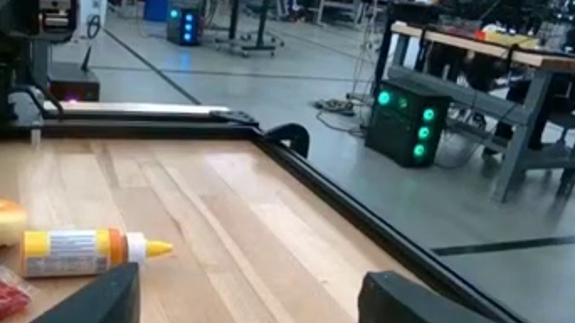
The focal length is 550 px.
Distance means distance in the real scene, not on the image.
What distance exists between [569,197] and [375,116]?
129.1 cm

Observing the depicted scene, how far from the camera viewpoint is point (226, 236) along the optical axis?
20.32 inches

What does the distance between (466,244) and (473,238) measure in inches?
4.92

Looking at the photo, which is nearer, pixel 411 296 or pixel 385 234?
pixel 411 296

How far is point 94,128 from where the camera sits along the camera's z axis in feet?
2.35

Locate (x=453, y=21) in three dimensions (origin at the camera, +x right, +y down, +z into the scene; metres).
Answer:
(1.098, -0.946, 3.996)

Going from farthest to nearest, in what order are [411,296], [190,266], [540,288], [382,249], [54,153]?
[540,288], [54,153], [382,249], [190,266], [411,296]

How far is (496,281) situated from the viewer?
2.46m

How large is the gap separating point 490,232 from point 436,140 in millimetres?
982

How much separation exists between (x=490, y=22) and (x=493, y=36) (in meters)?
0.35

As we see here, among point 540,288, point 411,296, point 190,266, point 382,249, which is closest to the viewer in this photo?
point 411,296

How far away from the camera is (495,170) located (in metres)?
4.01

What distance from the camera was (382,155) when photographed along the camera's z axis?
391.2 centimetres

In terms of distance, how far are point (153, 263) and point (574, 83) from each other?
355.0 centimetres

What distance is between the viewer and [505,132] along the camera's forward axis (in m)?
3.89

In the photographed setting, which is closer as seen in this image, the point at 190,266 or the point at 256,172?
the point at 190,266

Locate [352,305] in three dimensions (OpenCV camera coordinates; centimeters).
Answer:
(5.0, 11.5, 44.3)

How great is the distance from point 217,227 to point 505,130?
3.69 metres

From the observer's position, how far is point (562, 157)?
3709mm

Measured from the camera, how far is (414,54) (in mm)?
4340

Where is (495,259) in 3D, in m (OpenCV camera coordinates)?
(0.936, 0.457, 2.657)

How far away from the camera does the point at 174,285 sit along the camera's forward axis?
419 mm

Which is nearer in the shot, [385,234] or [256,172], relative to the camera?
[385,234]
